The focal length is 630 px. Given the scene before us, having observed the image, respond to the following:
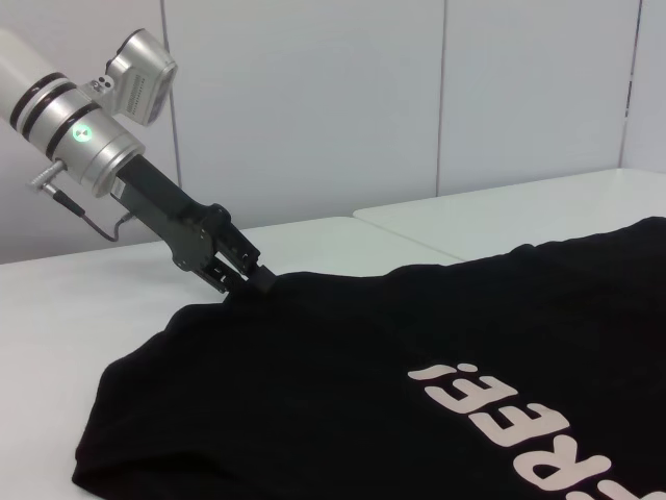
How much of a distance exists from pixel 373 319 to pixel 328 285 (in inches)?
3.19

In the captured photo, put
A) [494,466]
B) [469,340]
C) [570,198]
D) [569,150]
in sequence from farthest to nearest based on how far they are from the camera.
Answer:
1. [569,150]
2. [570,198]
3. [469,340]
4. [494,466]

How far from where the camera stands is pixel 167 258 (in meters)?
0.705

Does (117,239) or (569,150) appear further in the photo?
(569,150)

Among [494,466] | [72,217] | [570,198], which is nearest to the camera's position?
[494,466]

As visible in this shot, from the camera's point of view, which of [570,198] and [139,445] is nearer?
[139,445]

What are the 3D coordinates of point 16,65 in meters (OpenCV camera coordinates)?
(-0.257, -0.148, 0.505)

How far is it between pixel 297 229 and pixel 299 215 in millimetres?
103

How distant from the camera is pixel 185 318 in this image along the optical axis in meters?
0.507

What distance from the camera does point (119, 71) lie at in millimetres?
562

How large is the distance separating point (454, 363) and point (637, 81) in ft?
2.979

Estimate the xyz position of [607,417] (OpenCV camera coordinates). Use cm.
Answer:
(16.1, 10.0, 38.4)

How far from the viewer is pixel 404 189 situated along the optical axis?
986 millimetres

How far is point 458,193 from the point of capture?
103.6 centimetres

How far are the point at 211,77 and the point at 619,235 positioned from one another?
1.764 ft

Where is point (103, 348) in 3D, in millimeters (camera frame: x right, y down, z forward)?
(-183, 76, 494)

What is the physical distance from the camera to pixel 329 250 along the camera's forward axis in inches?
28.71

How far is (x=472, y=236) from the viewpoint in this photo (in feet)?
2.530

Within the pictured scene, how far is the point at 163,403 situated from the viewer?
39.1 centimetres

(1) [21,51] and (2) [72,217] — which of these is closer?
(1) [21,51]

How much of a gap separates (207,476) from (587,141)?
1.004 m

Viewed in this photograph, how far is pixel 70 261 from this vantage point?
699 millimetres

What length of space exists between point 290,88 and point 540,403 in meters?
0.593
